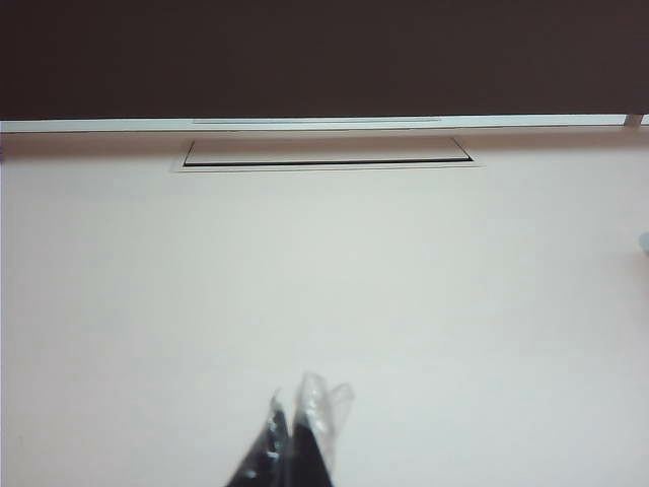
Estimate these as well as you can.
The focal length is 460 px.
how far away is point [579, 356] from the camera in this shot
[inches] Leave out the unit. 12.4
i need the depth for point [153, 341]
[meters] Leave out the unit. 0.320
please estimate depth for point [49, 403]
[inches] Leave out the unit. 10.8
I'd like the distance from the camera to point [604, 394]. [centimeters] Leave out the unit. 28.7
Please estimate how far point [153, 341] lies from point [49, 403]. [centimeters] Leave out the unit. 6.9
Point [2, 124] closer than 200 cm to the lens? yes
